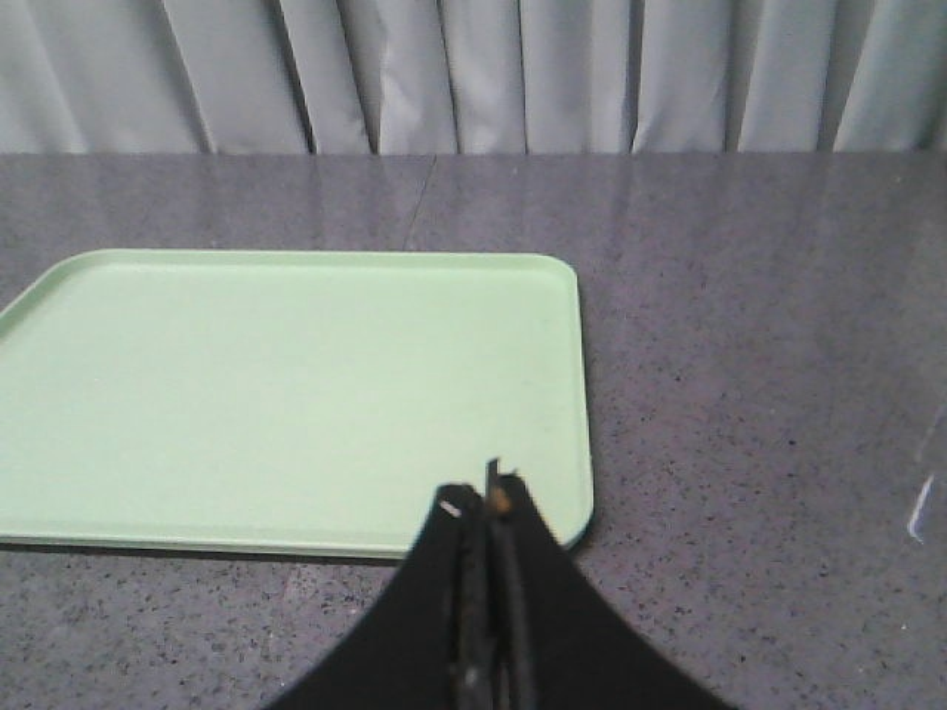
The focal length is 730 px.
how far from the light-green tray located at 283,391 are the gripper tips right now Around 321 mm to the light-green tray located at 283,391.
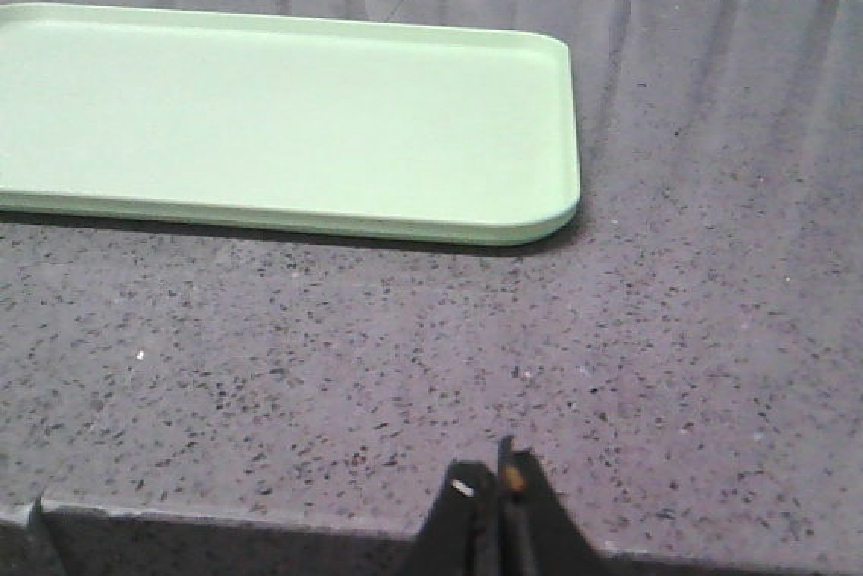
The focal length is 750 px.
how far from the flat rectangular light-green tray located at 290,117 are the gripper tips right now Around 307 mm to the flat rectangular light-green tray located at 290,117.
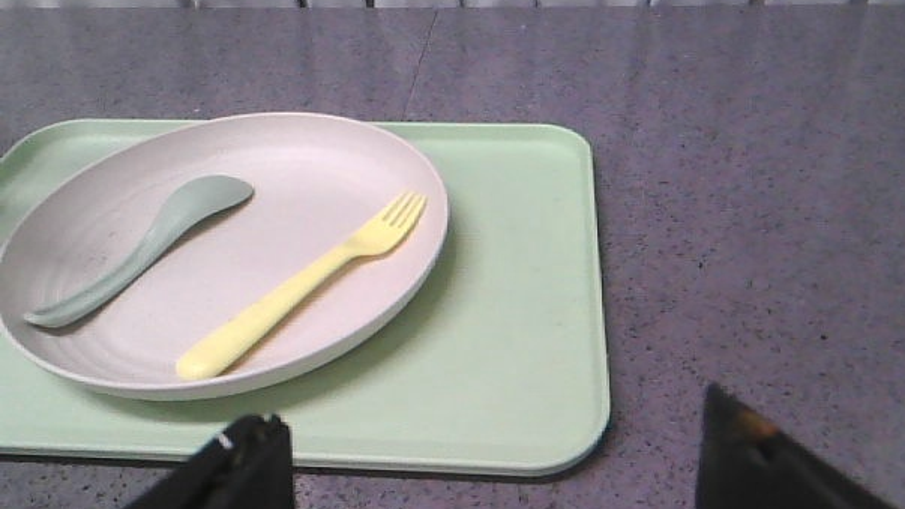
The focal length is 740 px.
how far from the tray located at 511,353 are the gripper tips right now Around 233 mm to the tray located at 511,353.
